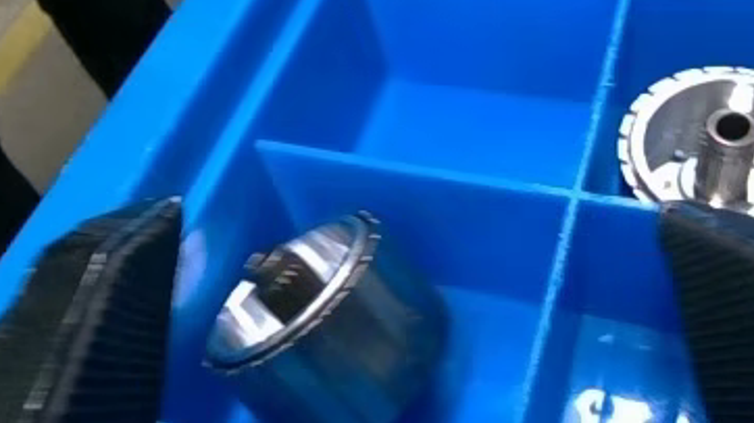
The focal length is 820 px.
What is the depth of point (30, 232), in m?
0.119
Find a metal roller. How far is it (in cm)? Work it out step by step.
Location: (328, 338)
Edges: (257, 255), (403, 410)
Span in the image = √((403 - 257)² + (410 - 255)²) = 213 px
Physical span ≈ 3.4 cm
Distance = focal length · physical span / span in the image = 820 · 3.4 / 213 = 13.1 cm
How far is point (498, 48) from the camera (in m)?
0.166
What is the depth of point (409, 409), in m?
0.139
